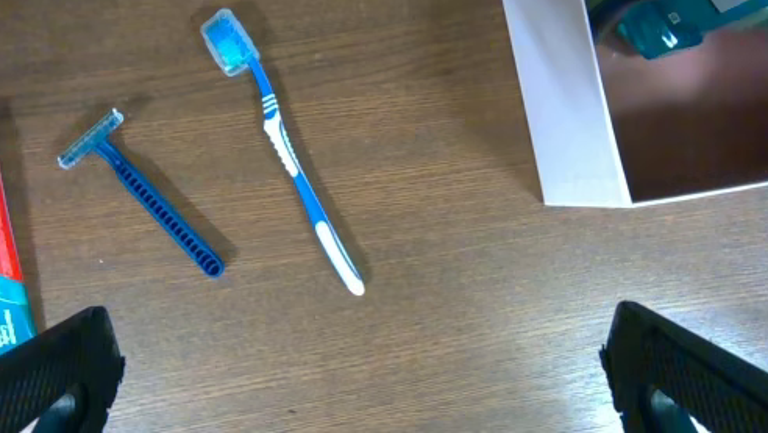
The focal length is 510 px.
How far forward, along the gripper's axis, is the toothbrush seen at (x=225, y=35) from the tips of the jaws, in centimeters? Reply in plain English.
Something like 23.3 centimeters.
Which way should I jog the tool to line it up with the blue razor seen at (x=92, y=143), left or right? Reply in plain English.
Left, as far as I can tell.
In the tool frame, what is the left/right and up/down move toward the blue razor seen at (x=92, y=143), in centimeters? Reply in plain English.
Move 16.1 centimeters to the left and 5.3 centimeters down.
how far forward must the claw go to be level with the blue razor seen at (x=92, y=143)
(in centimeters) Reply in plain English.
19.7 centimeters in the pointing direction.
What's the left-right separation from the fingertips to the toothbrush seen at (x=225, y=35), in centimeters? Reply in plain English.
8.5 centimeters to the left, approximately.
